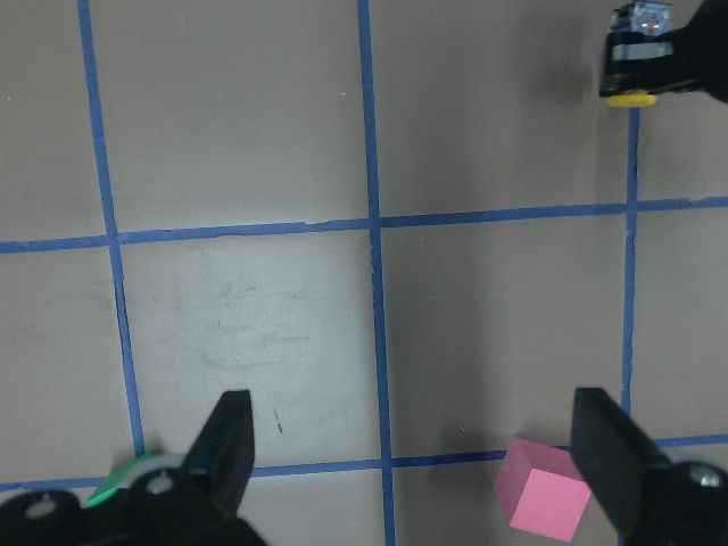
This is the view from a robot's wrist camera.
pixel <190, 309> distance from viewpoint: 19.3 in
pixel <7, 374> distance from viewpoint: 19.4 in
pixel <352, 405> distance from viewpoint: 20.1 in
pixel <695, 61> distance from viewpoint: 12.0 in
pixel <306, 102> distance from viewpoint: 18.3 in
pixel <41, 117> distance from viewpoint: 18.0 in
